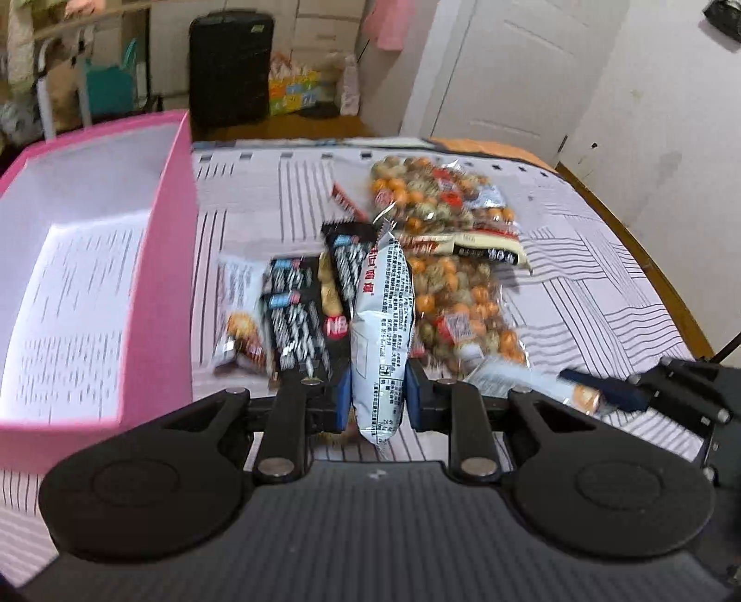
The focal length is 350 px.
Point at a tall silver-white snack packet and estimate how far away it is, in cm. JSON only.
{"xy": [382, 324], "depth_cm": 12.6}
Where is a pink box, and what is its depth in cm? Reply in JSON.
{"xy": [116, 182], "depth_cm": 26.6}
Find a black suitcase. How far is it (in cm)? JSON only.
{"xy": [230, 42], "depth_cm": 101.3}
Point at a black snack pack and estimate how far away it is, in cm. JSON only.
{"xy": [351, 241], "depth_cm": 27.2}
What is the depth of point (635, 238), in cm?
128.2
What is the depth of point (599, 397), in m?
0.15
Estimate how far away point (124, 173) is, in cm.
26.3
